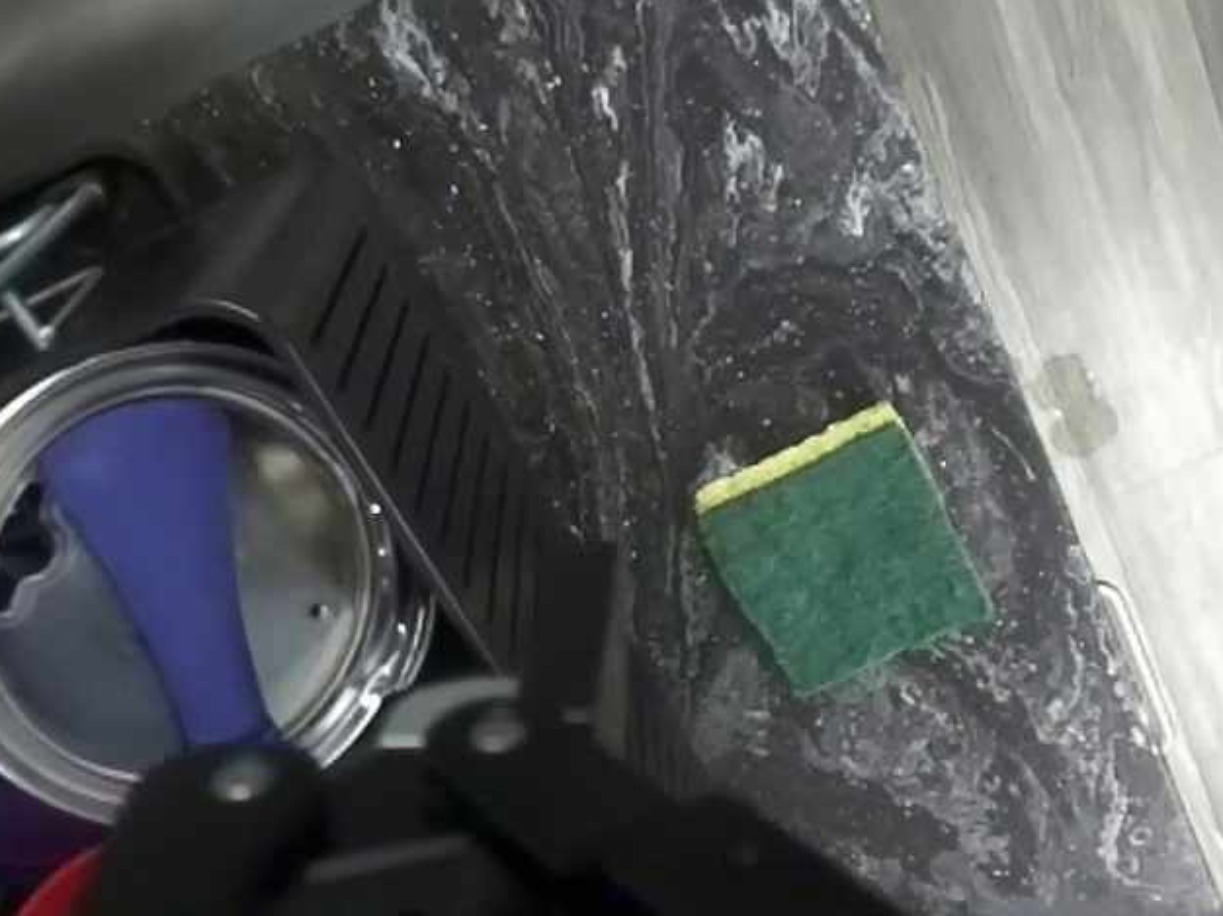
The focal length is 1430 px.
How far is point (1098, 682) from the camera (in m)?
0.509
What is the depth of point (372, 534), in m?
0.287
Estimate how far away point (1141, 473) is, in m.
1.506
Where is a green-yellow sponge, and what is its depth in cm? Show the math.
Pixel: (846, 555)
Opposite edges: (736, 607), (945, 506)
Size in pixels = sqrt((945 - 736)^2 + (607 - 506)^2) = 232 px
Actual size ≈ 7.4 cm
Depth = focal length * actual size / size in pixels = 1430 * 7.4 / 232 = 45.6 cm
